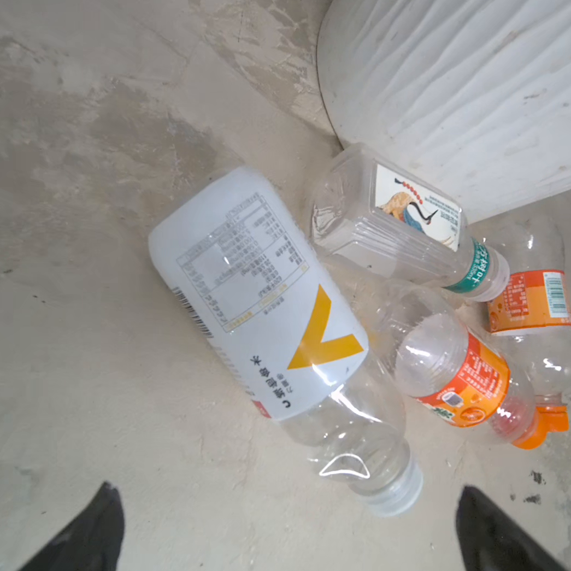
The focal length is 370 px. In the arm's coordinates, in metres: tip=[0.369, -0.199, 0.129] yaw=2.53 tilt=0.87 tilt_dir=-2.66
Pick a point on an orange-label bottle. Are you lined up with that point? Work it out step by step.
Orange-label bottle: at (465, 404)
Going straight down, the gripper lands at: (181, 458)
Offset right in the image ~ 0.154 m
Offset up in the image ~ 0.024 m
Image right, in the arm's axes = (cos(yaw), sin(yaw)) = (cos(2.53), sin(2.53)) = (-0.819, 0.574)
Image up, in the arm's axes = (-sin(yaw), cos(yaw)) = (-0.574, -0.819)
Move = offset right * image right + offset up * image up = 0.154 * (-0.819, 0.574) + 0.024 * (-0.574, -0.819) = (-0.140, 0.069) m
Goal = tip + move = (0.369, -0.199) + (-0.140, 0.069) = (0.229, -0.130) m
Length of the move = sqrt((-0.140)**2 + 0.069**2) = 0.156 m
Lined up (within 0.02 m)? 0.156 >= 0.02, so no
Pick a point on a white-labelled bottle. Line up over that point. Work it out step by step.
White-labelled bottle: at (231, 255)
Going straight down, the gripper lands at: (181, 458)
Offset right in the image ~ -0.001 m
Offset up in the image ~ 0.078 m
Image right, in the arm's axes = (cos(yaw), sin(yaw)) = (cos(2.53), sin(2.53)) = (-0.819, 0.574)
Image up, in the arm's axes = (-sin(yaw), cos(yaw)) = (-0.574, -0.819)
Move = offset right * image right + offset up * image up = -0.001 * (-0.819, 0.574) + 0.078 * (-0.574, -0.819) = (-0.044, -0.064) m
Goal = tip + move = (0.369, -0.199) + (-0.044, -0.064) = (0.325, -0.263) m
Length of the move = sqrt((-0.044)**2 + (-0.064)**2) = 0.078 m
Already lined up (within 0.02 m)? 0.078 >= 0.02, so no
